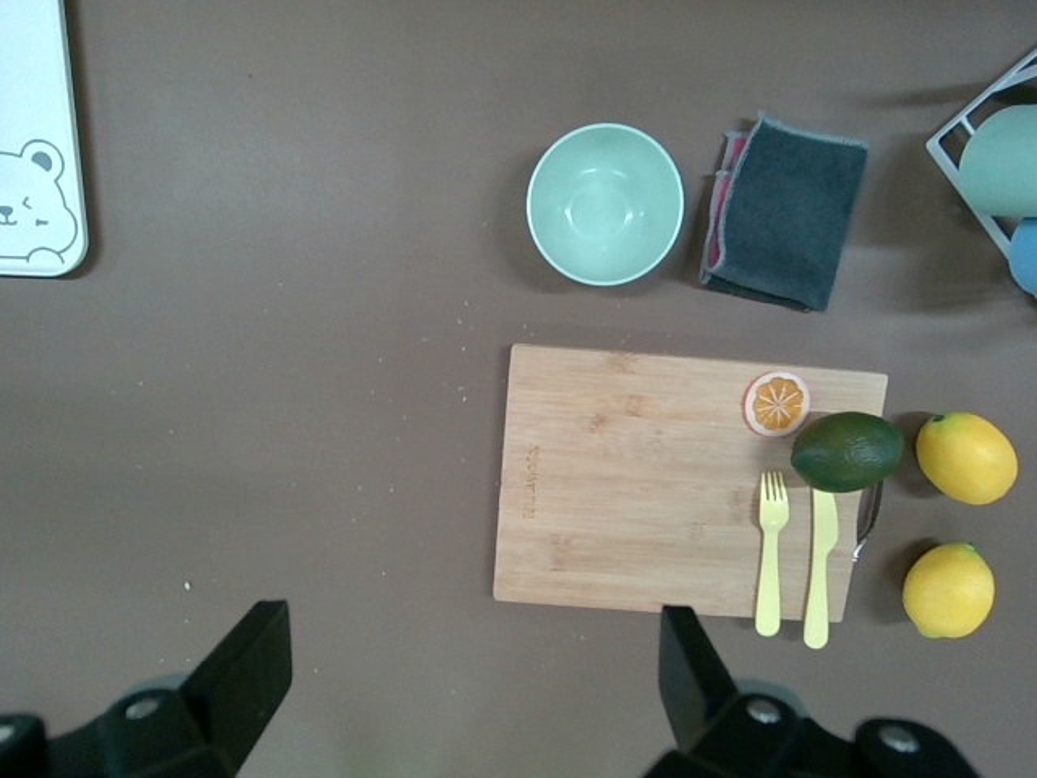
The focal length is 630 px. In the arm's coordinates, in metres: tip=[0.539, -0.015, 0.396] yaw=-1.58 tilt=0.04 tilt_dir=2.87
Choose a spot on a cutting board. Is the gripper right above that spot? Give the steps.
Cutting board: pixel (648, 480)
Where the gripper would land: (510, 390)
Error right in the image ≈ 0.122 m
Error up in the image ≈ -0.083 m
Image right, in the arm's axes = (cos(yaw), sin(yaw)) = (cos(-1.58), sin(-1.58)) = (-0.009, -1.000)
Image up, in the arm's axes = (-sin(yaw), cos(yaw)) = (1.000, -0.009)
Move = error right × image right + error up × image up = 0.122 × (-0.009, -1.000) + (-0.083) × (1.000, -0.009) = (-0.084, -0.121) m
Target = tip + move = (0.539, -0.015) + (-0.084, -0.121) = (0.455, -0.136) m
Length of the move = √((-0.084)² + (-0.121)²) = 0.147 m
Lined up (within 0.02 m)? 0.147 ≥ 0.02, so no
